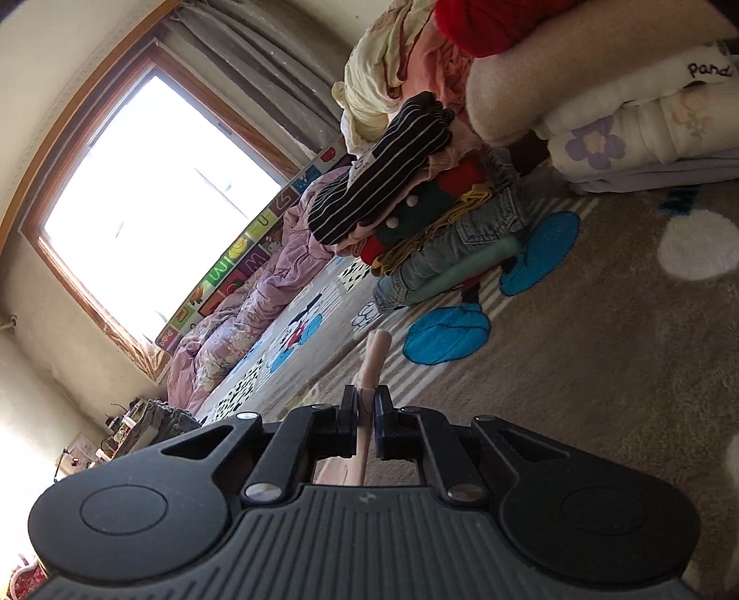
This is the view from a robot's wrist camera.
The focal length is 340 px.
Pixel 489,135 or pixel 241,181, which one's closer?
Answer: pixel 489,135
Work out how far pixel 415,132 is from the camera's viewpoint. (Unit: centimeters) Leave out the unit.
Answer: 28.2
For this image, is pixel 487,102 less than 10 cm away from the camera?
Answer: No.
